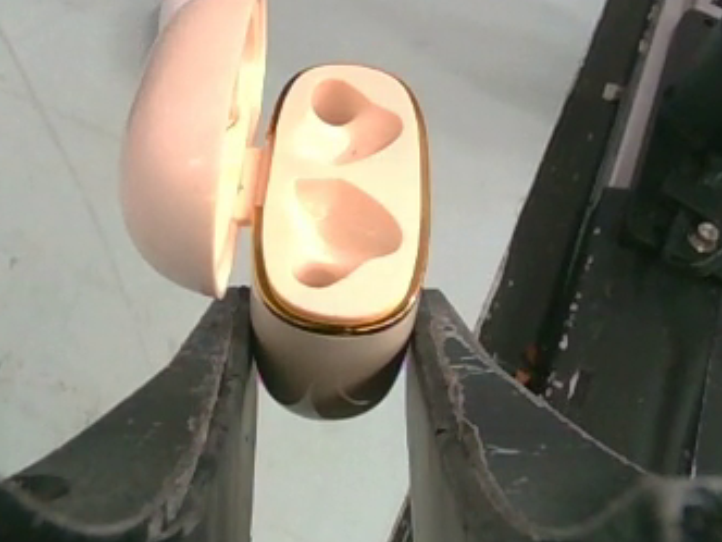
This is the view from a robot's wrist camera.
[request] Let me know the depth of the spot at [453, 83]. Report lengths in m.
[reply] Maybe 0.468 m.
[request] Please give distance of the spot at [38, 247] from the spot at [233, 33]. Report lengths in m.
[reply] I'd say 0.261 m.
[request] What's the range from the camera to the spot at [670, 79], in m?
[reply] Looks like 0.478 m.
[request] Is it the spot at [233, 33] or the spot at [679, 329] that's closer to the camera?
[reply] I'd say the spot at [233, 33].
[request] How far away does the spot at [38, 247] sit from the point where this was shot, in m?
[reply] Around 0.355 m.
